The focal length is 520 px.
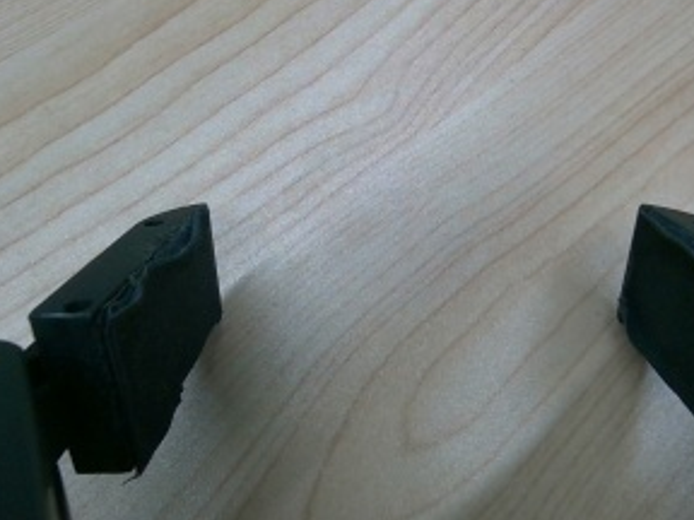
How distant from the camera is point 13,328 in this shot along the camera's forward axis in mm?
105

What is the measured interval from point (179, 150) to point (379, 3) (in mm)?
64

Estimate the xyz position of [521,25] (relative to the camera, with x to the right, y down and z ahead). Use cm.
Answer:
(4.5, -6.0, 13.0)

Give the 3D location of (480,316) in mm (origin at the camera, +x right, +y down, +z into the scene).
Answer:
(26, 11, 101)

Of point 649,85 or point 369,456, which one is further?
point 649,85

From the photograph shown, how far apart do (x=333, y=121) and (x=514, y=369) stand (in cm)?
6.7

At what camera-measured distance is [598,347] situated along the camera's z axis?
3.84 inches

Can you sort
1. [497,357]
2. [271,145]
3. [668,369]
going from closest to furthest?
[668,369]
[497,357]
[271,145]

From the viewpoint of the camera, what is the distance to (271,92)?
0.125 meters

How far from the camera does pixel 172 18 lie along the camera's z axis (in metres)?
0.135

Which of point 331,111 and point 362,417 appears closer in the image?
point 362,417

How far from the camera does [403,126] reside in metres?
0.119

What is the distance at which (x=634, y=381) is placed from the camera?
95 mm

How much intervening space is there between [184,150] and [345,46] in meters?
0.047

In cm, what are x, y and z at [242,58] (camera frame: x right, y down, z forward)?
(-2.5, -4.9, 12.9)

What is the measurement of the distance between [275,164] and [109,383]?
0.212 feet

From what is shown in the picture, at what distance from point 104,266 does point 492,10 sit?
113 millimetres

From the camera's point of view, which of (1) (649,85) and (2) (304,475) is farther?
(1) (649,85)

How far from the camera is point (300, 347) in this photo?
10.1 cm

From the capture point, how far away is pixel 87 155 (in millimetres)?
120

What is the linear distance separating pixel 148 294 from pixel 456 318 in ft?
0.187

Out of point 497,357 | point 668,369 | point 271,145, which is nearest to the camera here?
point 668,369

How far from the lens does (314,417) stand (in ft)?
0.314
